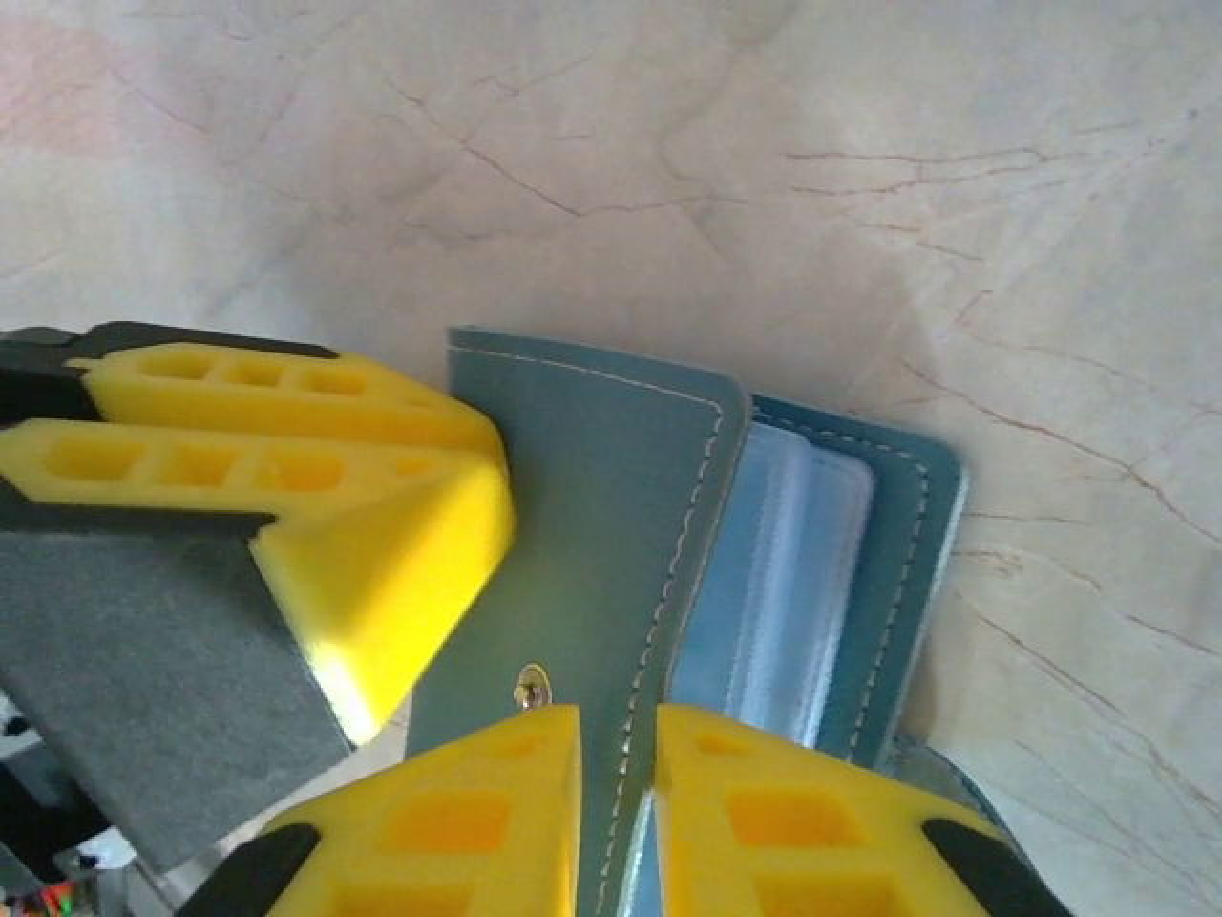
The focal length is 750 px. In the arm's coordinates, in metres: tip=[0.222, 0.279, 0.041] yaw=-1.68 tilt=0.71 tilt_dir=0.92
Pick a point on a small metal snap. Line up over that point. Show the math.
Small metal snap: at (529, 679)
Going straight down, the gripper lands at: (633, 731)
Error right in the image ≈ -0.022 m
Error up in the image ≈ 0.000 m
Image right, in the arm's axes = (cos(yaw), sin(yaw)) = (cos(-1.68), sin(-1.68)) = (-0.109, -0.994)
Image up, in the arm's axes = (-sin(yaw), cos(yaw)) = (0.994, -0.109)
Move = error right · image right + error up · image up = -0.022 · (-0.109, -0.994) + 0.000 · (0.994, -0.109) = (0.002, 0.022) m
Target = tip + move = (0.222, 0.279) + (0.002, 0.022) = (0.224, 0.301) m
Distance to move = √(0.002² + 0.022²) = 0.022 m
Already lined up (within 0.02 m)? 0.022 ≥ 0.02, so no
